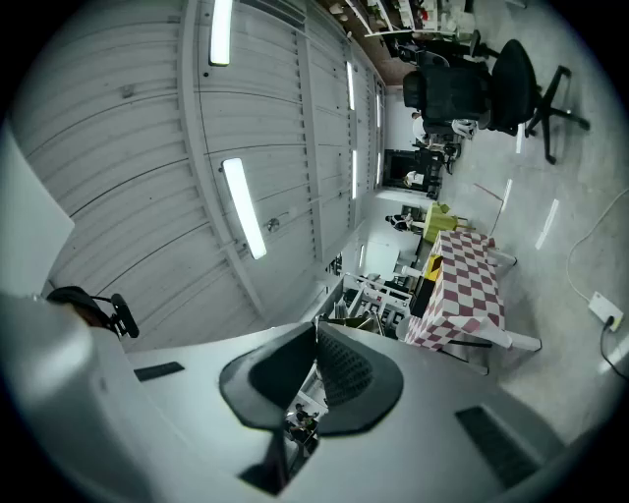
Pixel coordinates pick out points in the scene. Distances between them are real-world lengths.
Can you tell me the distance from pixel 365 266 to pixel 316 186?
4870 millimetres

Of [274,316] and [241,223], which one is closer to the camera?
[241,223]

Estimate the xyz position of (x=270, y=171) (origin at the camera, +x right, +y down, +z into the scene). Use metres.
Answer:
(-0.698, -1.211, 2.046)

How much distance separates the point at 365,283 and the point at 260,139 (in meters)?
2.82

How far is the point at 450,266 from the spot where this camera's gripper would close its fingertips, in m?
1.05

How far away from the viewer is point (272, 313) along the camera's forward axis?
2843 millimetres

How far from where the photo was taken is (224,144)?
137.2 cm

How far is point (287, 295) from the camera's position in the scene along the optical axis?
3.15 m

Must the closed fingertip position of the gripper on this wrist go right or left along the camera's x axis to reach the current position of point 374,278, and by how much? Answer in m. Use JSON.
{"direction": "right", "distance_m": 1.568}

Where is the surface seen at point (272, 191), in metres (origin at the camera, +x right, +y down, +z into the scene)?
(-0.694, -0.948, 2.198)

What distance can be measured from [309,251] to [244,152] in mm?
2493

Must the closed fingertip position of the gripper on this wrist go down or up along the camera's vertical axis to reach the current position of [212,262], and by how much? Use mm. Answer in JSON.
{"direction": "down", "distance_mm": 98}

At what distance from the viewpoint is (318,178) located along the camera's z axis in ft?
8.94

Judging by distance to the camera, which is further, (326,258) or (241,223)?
(326,258)

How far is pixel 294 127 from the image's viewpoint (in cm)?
209.0

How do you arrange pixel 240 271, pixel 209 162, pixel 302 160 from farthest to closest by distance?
pixel 302 160 > pixel 240 271 > pixel 209 162

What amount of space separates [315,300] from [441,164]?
513.0 centimetres

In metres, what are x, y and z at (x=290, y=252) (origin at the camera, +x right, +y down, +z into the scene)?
(-0.539, 0.037, 3.010)

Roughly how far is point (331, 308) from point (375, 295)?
878 millimetres

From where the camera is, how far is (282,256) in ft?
9.37

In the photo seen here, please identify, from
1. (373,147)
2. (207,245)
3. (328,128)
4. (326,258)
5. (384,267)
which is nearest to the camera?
(207,245)

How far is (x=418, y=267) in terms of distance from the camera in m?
4.87

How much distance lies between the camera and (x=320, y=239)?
138.07 inches

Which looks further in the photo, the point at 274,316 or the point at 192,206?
the point at 274,316

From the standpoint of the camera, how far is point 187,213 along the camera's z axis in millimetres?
1296

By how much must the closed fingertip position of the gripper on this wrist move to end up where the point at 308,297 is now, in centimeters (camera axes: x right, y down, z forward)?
(-20.4, 106.8, 341.6)

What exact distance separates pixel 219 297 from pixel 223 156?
6.164ft
